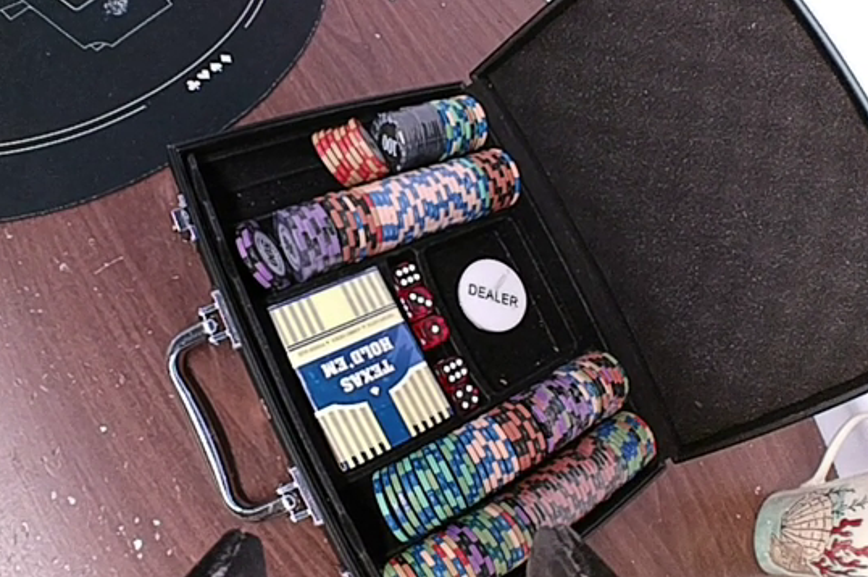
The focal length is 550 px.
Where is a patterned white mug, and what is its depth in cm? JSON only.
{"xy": [818, 526], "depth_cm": 28.8}
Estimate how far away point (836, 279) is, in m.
0.23
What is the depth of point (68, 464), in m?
0.23
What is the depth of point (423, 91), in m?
0.35
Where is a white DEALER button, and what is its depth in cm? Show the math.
Location: (491, 294)
Endpoints: (492, 258), (492, 332)
Apparent size = 332 − 258 = 74 px
Real size ≈ 4.8 cm
Depth = focal length × real size ÷ apparent size = 550 × 4.8 ÷ 74 = 35.7 cm
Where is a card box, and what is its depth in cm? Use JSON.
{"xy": [358, 373], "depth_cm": 27.2}
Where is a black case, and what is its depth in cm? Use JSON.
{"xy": [705, 155], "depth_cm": 27.3}
